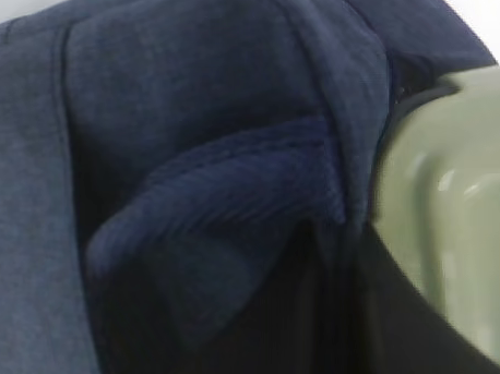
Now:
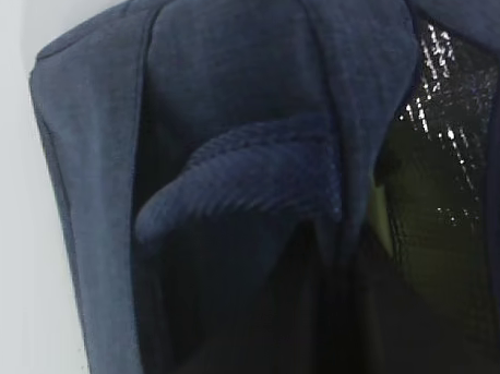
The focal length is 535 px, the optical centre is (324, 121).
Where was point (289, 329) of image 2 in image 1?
on the gripper
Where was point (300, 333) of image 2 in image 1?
on the gripper
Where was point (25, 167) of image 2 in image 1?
out of view
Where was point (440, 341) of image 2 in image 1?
on the gripper
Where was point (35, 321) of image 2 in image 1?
out of view
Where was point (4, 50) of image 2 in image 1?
out of view
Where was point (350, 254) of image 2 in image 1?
on the gripper
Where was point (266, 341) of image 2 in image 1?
on the gripper
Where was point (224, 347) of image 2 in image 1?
on the gripper
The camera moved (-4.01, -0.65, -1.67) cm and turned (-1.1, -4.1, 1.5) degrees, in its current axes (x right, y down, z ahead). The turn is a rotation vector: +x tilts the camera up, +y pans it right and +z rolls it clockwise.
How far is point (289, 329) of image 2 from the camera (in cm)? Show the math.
In image 1: it moves with the camera, so can't triangulate
Estimated depth ≈ 7.7 cm
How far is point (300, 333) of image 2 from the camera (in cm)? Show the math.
In image 1: it moves with the camera, so can't triangulate
Estimated depth ≈ 7.6 cm
